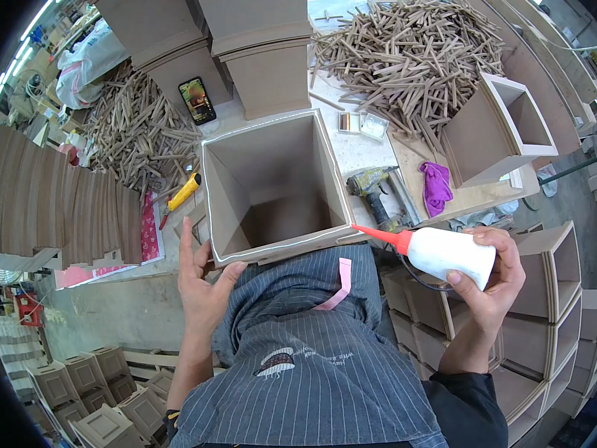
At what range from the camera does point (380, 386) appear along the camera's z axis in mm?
199

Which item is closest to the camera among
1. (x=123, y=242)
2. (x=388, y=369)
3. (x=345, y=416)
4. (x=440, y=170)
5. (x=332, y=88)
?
(x=345, y=416)

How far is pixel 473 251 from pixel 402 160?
49.0cm

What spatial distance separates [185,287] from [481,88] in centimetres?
71.8

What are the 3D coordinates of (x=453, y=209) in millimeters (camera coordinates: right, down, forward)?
(447, -40, 559)

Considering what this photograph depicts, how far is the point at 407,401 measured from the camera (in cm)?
16.6

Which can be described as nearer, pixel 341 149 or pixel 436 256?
pixel 436 256

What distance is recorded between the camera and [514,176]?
0.556 m

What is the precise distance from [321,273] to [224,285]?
0.297 m

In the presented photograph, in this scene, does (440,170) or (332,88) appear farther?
(332,88)

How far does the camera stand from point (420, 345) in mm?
745

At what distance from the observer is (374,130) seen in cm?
61.9

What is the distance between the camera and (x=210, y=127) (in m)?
0.647

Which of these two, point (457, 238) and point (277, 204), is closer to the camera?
point (457, 238)

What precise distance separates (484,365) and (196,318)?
0.450m

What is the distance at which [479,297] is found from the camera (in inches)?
6.82

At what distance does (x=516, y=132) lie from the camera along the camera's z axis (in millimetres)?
291

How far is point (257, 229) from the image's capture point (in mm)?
588

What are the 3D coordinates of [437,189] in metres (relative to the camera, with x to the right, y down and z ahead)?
(0.382, -0.096, 0.548)

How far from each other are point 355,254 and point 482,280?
0.382 meters

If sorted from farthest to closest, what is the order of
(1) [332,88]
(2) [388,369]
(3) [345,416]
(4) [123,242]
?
(1) [332,88] → (4) [123,242] → (2) [388,369] → (3) [345,416]

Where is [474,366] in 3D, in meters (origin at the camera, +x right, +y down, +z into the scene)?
(0.265, 0.228, 0.228)

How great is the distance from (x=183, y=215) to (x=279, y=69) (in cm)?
46.8
